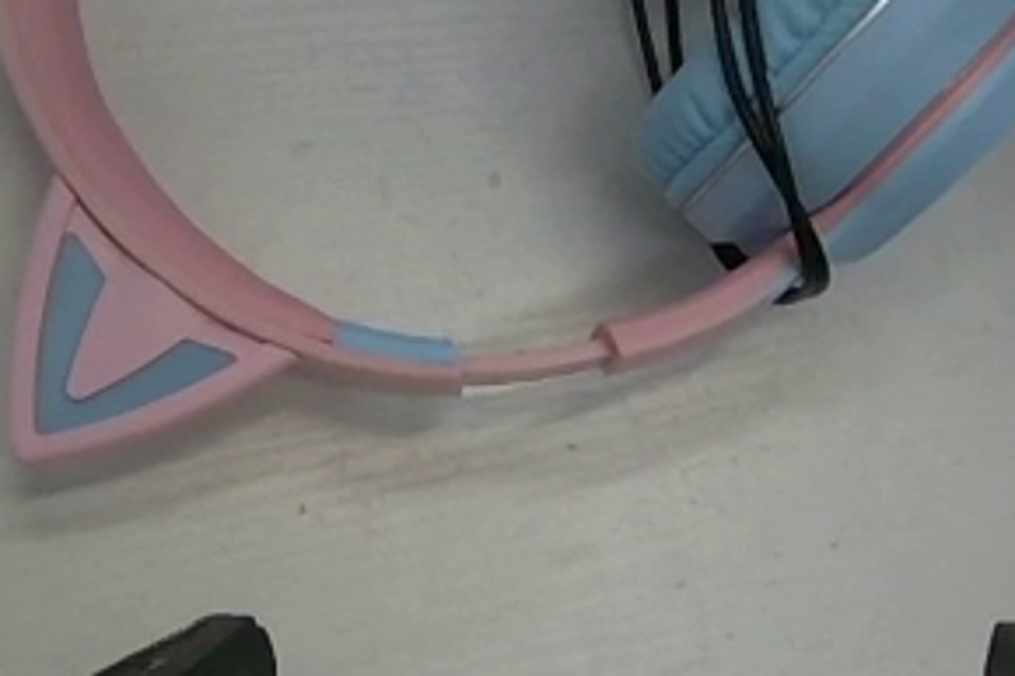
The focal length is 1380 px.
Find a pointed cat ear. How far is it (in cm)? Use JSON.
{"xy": [106, 330], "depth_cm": 24.6}
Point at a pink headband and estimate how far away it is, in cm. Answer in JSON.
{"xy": [50, 36], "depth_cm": 25.0}
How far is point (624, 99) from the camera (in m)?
0.310
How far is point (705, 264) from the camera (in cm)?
31.1
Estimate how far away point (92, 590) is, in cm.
26.1
